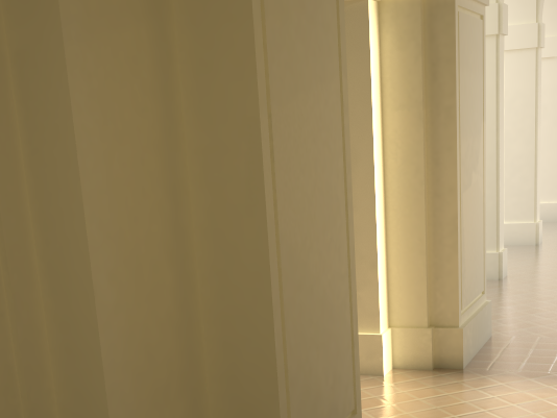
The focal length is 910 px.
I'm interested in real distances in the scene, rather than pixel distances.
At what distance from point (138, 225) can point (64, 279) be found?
1.66ft

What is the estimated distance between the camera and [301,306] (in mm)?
5374

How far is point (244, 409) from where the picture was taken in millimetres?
5126

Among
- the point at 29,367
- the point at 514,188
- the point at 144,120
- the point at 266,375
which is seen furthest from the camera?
the point at 514,188

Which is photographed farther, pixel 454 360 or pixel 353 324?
pixel 454 360

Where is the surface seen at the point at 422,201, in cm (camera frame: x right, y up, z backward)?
(141, 6, -912)

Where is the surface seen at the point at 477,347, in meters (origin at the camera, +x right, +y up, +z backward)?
(2.15, -1.48, -9.77)

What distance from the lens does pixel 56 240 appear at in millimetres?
4286

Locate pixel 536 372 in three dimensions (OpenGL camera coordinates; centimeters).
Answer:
(254, -159, -886)

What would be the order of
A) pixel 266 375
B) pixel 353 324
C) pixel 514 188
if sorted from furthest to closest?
pixel 514 188, pixel 353 324, pixel 266 375

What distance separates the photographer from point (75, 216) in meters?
4.23

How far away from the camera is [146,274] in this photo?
4.66 metres

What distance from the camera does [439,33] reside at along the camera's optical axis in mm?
9017

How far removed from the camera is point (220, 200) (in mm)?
5049

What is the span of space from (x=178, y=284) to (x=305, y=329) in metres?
0.89

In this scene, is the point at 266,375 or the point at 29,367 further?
the point at 266,375

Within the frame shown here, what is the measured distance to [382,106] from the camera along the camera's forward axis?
9.19m

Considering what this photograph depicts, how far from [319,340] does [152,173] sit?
62.2 inches

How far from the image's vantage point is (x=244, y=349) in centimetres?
508

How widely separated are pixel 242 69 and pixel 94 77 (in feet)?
2.88

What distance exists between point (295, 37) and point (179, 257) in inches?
55.6

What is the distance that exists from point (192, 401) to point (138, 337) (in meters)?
0.68

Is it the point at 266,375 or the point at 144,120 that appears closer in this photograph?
the point at 144,120
